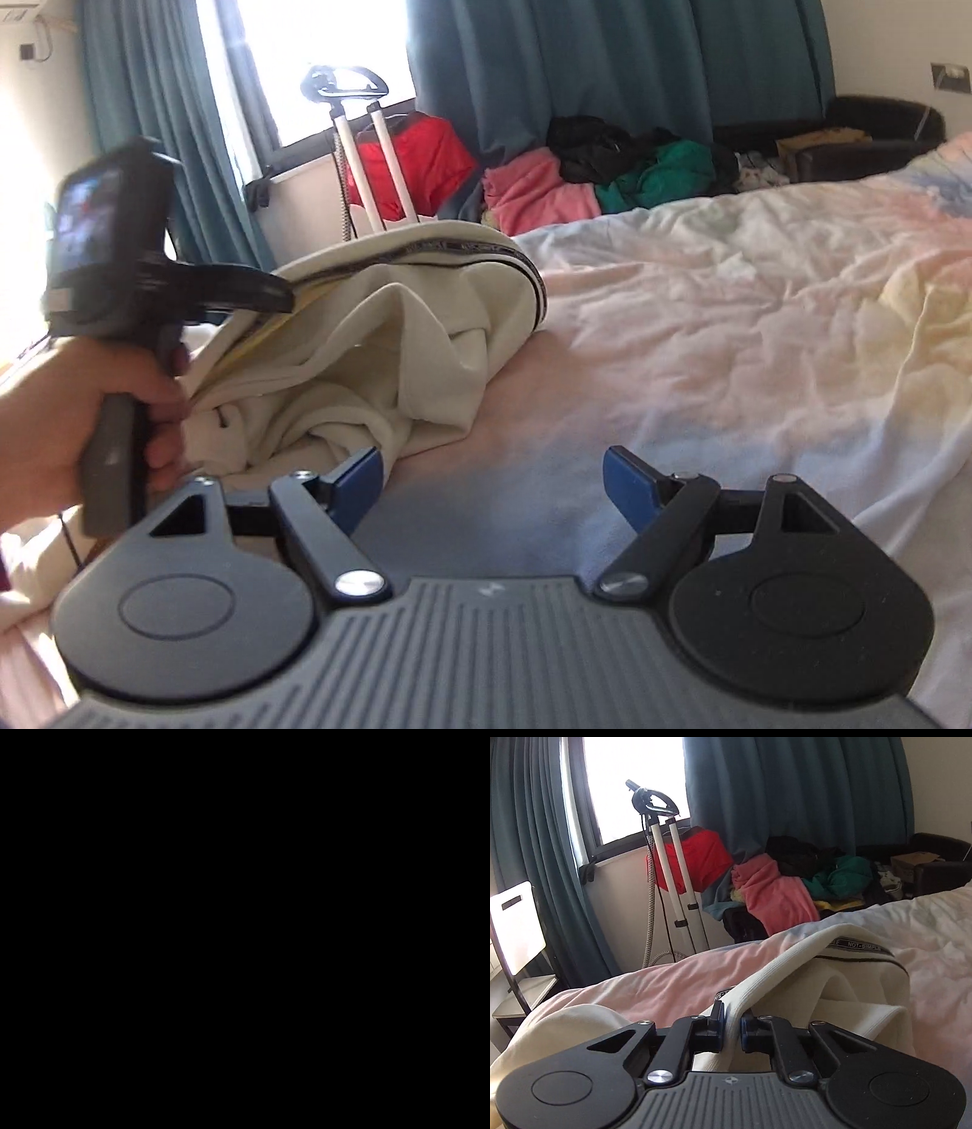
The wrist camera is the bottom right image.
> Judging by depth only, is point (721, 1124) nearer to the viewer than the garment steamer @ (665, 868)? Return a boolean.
True
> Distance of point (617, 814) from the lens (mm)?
1289
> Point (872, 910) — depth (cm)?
41.7
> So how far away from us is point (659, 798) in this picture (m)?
0.850
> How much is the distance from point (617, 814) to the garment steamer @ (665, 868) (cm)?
85.6
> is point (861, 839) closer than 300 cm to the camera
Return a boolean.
True
